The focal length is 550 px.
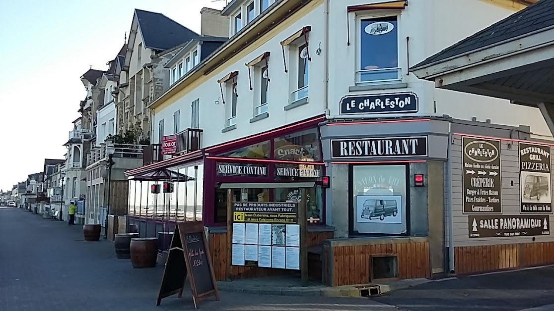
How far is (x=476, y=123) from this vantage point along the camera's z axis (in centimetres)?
1284

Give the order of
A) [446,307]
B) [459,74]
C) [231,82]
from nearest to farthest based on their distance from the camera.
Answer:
[459,74] < [446,307] < [231,82]

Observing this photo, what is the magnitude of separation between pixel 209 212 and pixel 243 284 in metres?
2.33

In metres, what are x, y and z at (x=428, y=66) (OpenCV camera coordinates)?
(2.01, -1.18, 7.26)

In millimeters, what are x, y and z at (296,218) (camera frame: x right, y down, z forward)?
(382, 1223, 10648)

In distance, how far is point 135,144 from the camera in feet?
99.3

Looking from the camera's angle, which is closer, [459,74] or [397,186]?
[459,74]

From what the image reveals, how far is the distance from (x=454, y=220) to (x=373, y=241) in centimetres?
253

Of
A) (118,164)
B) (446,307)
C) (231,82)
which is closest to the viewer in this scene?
(446,307)

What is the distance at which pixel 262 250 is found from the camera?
1091 centimetres

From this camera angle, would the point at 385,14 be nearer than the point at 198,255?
No

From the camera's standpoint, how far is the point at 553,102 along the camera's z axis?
7934mm

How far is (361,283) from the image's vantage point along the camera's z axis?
10633 millimetres

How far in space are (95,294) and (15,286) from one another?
228cm

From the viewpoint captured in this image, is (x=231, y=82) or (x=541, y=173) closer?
(x=541, y=173)

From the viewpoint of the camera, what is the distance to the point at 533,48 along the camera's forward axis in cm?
598

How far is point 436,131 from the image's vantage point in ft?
39.6

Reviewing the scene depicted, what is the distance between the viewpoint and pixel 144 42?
33.8 metres

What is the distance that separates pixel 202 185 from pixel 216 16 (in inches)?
767

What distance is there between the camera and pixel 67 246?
69.5 ft

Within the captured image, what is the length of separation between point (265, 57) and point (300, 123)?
321 cm

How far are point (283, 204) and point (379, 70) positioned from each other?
4.18 meters

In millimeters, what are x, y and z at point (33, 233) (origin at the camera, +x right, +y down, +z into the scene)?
(-13108, 4200, 29375)
